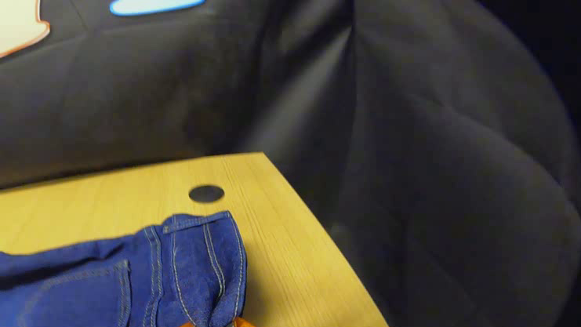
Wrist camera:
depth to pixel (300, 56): 52 centimeters.
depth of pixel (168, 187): 38 centimeters.
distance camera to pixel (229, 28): 41 centimeters.
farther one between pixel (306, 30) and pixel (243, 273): Pixel (306, 30).
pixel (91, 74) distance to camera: 32 centimeters.
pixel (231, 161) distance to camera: 50 centimeters.
